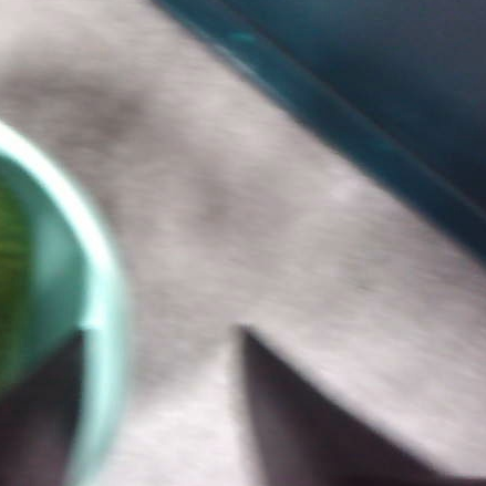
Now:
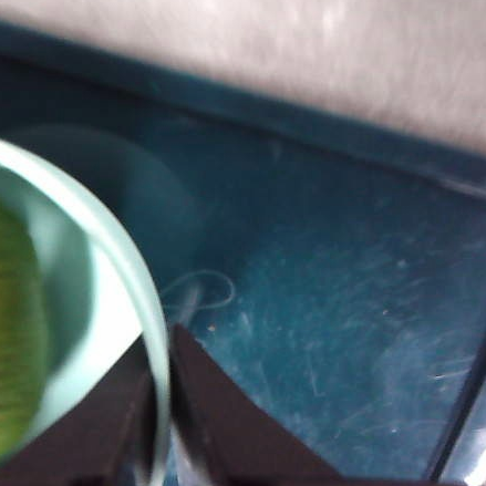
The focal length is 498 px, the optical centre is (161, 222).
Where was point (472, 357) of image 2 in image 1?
out of view
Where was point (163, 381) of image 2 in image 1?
moved
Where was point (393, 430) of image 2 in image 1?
out of view
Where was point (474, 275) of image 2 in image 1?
out of view
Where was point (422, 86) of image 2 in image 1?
out of view
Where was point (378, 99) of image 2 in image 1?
out of view
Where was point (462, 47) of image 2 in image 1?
out of view
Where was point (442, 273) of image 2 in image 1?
out of view
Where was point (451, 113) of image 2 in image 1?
out of view
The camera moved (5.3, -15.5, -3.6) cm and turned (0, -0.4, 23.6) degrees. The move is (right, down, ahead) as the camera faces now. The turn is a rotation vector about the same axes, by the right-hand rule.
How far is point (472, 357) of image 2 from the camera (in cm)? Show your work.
In image 1: out of view, so can't triangulate
Depth ≈ 15.0 cm
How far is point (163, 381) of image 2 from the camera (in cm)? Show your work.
In image 1: it moved, so can't triangulate
Depth ≈ 10.0 cm
